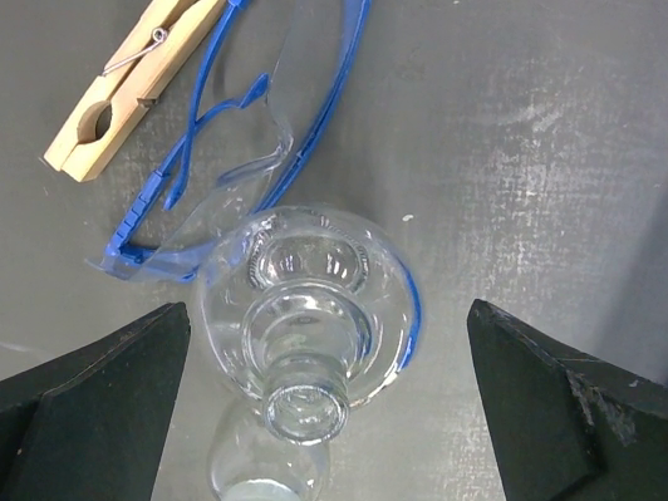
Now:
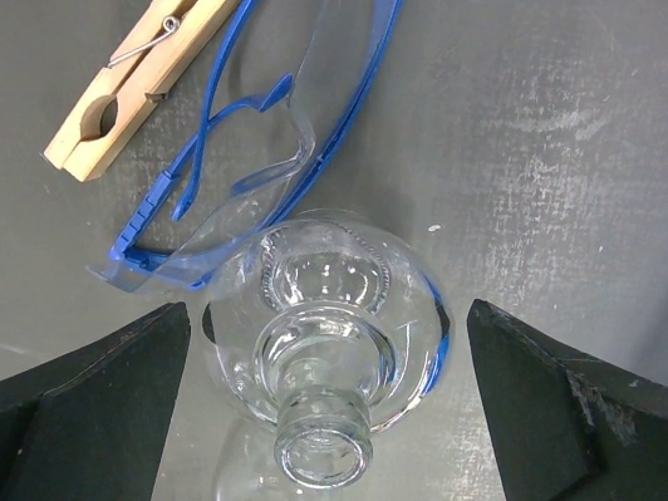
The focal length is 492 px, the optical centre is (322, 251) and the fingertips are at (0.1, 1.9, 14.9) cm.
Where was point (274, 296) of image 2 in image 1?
[259, 277]
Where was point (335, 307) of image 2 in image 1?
[316, 283]
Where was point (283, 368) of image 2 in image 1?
[269, 340]
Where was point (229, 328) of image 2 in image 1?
[218, 308]
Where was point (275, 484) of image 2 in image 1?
[266, 457]
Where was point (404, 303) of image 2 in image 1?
[380, 282]
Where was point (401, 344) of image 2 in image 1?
[376, 321]
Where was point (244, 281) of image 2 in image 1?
[231, 265]
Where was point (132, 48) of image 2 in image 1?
[124, 57]
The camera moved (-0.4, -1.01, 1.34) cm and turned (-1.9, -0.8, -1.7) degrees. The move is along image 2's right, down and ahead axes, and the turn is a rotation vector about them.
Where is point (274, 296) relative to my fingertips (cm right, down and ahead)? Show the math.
Same point in image 1: (259, 277)
Lens distortion: small
Corrected for the turn = (259, 277) rotated by (1.9, 0.8, 1.7) degrees = (266, 259)
Shift in y = 259 - 296 = -37 px
Pixels from centre = 259 - 251 = 8 px
Depth = (focal length · move down - pixels from centre · move ahead) / shift = (492 · (-1.01) - 8 · 1.34) / (-37) = (-496.92 - 10.72) / (-37) = -507.64 / (-37) = 13.7 cm
Right of the camera = (x - centre x) · depth / focal length = (274 - 322) · 13.7 / 492 = -1.3 cm
Down from the camera = (y - centre y) · depth / focal length = (296 - 251) · 13.7 / 492 = 1.3 cm
Offset = (right, down, depth) - fingertips = (-1.3, 1.3, 13.7) - (0.1, 1.9, 14.9) = (-1.4, -0.6, -1.2) cm
If I closed now, would that point be between the fingertips? maybe
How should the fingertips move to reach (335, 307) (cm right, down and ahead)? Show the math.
Same point in image 1: (316, 283)
Lens distortion: small
Corrected for the turn = (316, 283) rotated by (1.9, 0.8, 1.7) degrees = (322, 267)
Shift in y = 267 - 307 = -40 px
Pixels from centre = 267 - 251 = 16 px
Depth = (focal length · move down - pixels from centre · move ahead) / shift = (492 · (-1.01) - 16 · 1.34) / (-40) = (-496.92 - 21.44) / (-40) = -518.36 / (-40) = 13.0 cm
Right of the camera = (x - centre x) · depth / focal length = (335 - 322) · 13.0 / 492 = 0.3 cm
Down from the camera = (y - centre y) · depth / focal length = (307 - 251) · 13.0 / 492 = 1.5 cm
Offset = (right, down, depth) - fingertips = (0.3, 1.5, 13.0) - (0.1, 1.9, 14.9) = (0.2, -0.4, -1.9) cm
If I closed now, would that point be between the fingertips? no
